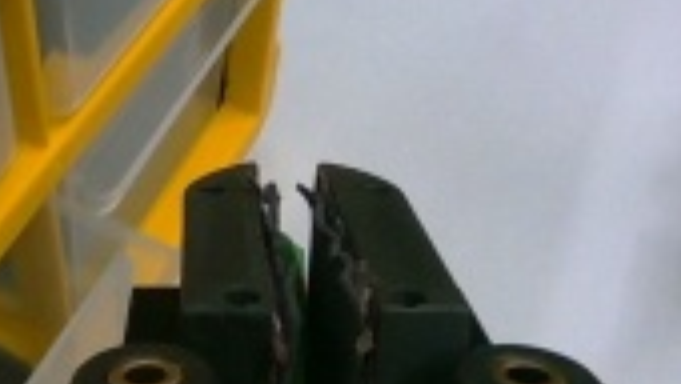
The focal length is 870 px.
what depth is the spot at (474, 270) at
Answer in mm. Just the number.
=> 341
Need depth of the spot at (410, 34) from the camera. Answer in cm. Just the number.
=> 42.1
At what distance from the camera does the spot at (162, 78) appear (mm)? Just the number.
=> 232
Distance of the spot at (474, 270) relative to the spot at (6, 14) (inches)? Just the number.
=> 8.9
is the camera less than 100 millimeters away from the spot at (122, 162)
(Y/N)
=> N
